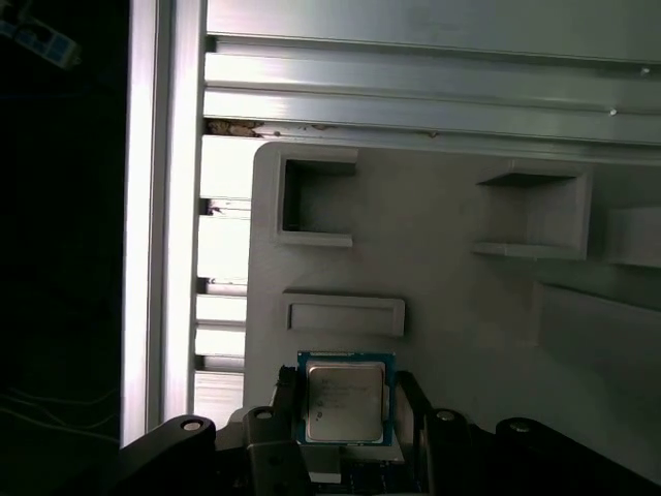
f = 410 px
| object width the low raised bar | 1.8 cm |
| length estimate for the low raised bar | 5.6 cm |
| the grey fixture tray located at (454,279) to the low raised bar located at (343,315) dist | 5.8 cm |
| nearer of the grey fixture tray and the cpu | The cpu |
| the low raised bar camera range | 19.2 cm |
